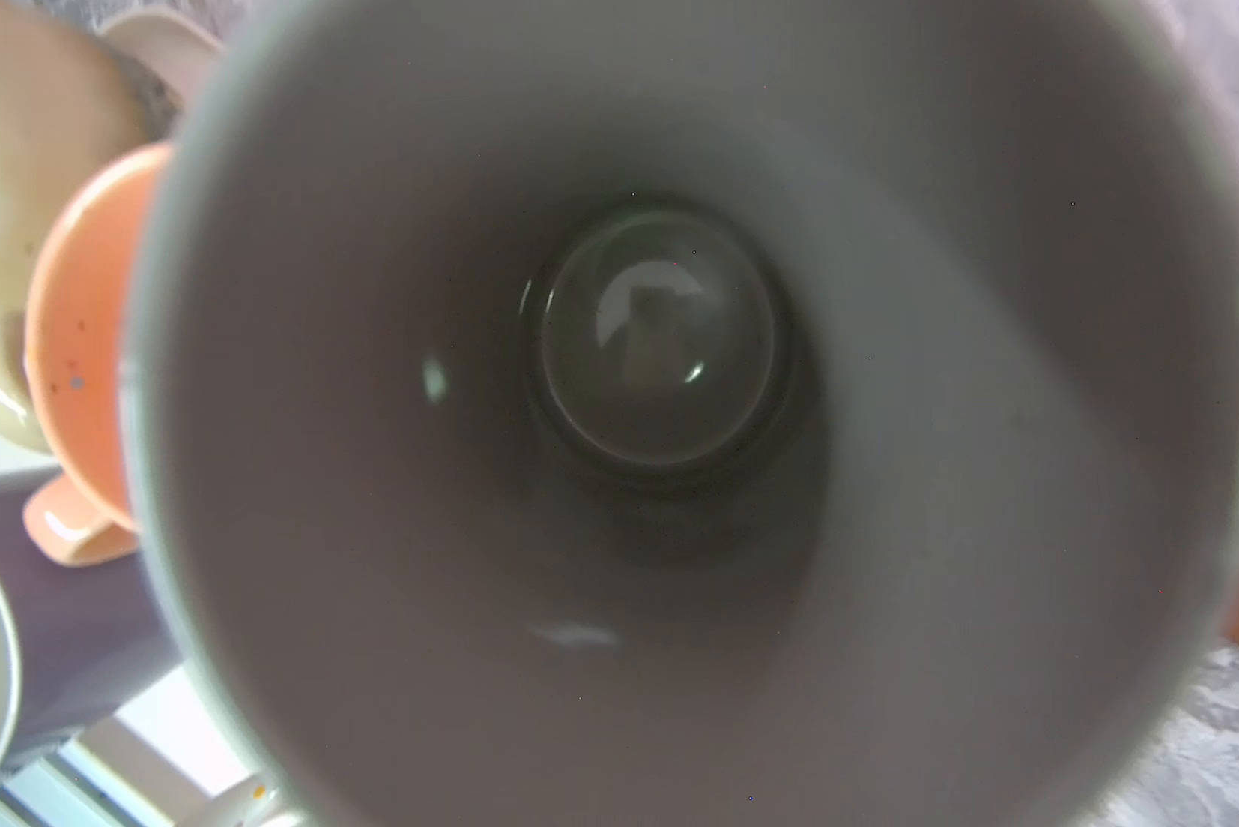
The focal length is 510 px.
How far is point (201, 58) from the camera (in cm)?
21.5
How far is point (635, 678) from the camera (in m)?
0.080
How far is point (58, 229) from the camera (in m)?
0.123
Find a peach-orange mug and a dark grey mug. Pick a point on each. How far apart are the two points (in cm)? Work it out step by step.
Peach-orange mug: pixel (75, 516), depth ≈ 13.5 cm
Dark grey mug: pixel (45, 641), depth ≈ 14.0 cm
Offset across the image ≈ 3.7 cm
Depth offset = 14.0 − 13.5 = 0.5 cm
Distance = √(offset across the image² + depth offset²) = √(3.7² + 0.5²) = 3.7 cm
